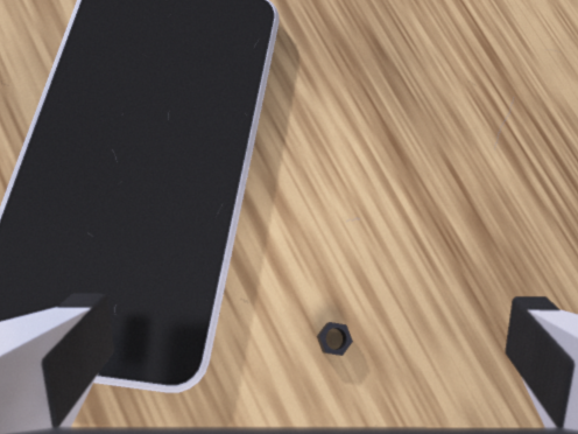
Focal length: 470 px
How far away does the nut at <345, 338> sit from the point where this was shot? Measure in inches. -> roughly 5.9 inches
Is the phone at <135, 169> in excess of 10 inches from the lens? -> no
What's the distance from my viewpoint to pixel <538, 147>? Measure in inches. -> roughly 7.3 inches
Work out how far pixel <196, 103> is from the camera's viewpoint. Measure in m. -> roughly 0.159 metres
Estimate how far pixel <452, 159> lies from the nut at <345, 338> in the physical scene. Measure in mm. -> roughly 81 millimetres
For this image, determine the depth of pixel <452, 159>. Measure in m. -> roughly 0.178 metres
